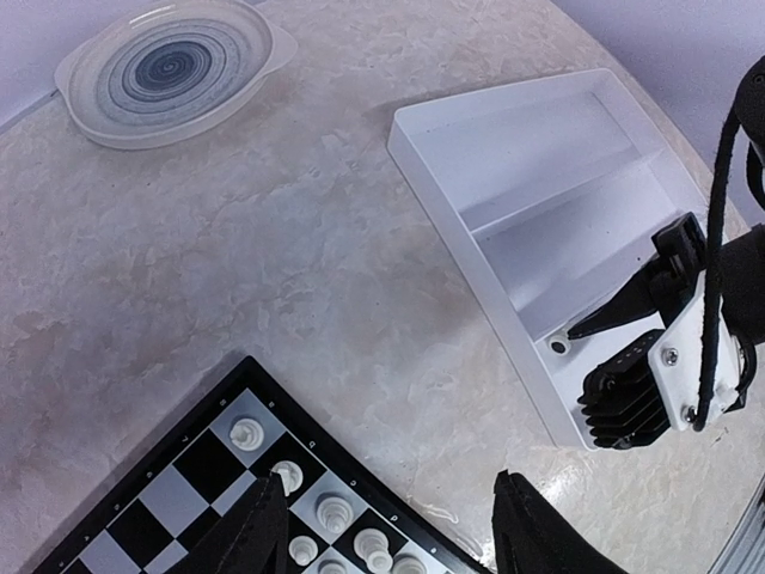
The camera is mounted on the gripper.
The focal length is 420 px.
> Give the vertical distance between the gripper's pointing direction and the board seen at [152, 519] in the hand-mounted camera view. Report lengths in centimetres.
11.5 cm down.
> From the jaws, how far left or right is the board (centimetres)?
13.3 cm to the left.
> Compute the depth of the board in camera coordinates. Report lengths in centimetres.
19.0 cm.
